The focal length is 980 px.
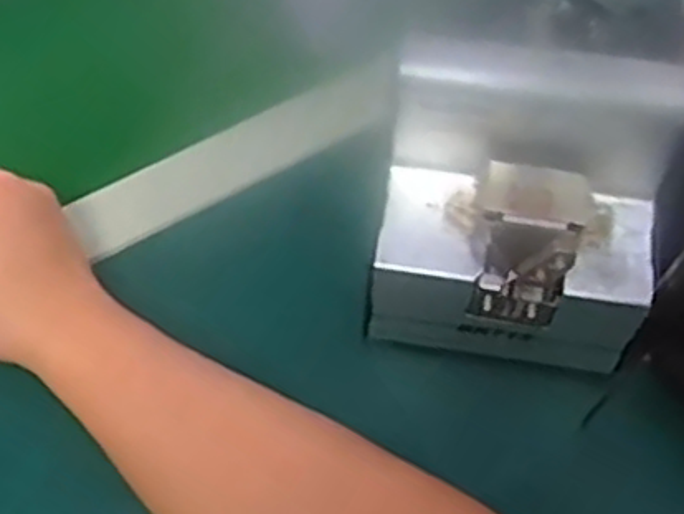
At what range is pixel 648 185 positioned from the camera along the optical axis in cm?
43.9

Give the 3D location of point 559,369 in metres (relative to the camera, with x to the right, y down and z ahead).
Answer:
(0.105, 0.054, 0.478)

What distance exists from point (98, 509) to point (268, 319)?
0.122 m

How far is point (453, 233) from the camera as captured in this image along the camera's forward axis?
0.441 meters

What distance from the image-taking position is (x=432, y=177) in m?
0.452

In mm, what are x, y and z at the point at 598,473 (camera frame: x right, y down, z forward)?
(120, 101, 468)

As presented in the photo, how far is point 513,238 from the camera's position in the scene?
16.75 inches

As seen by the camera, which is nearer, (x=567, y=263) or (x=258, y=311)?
(x=567, y=263)

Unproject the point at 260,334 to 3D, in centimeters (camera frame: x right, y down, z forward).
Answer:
(-4.2, 3.9, 49.7)

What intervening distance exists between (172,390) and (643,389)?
220mm

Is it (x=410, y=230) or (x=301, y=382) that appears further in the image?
(x=301, y=382)

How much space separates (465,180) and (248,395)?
0.139m

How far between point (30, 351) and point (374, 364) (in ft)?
0.548

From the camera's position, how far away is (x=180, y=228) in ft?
1.740

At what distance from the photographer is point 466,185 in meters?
0.450

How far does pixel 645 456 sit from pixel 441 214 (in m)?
0.146

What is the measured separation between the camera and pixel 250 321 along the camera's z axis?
0.497 metres

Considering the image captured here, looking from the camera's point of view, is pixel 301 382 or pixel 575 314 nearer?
pixel 575 314

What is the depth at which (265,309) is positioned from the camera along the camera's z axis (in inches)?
19.53

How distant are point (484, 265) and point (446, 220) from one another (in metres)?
0.028

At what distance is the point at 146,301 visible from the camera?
50.5cm
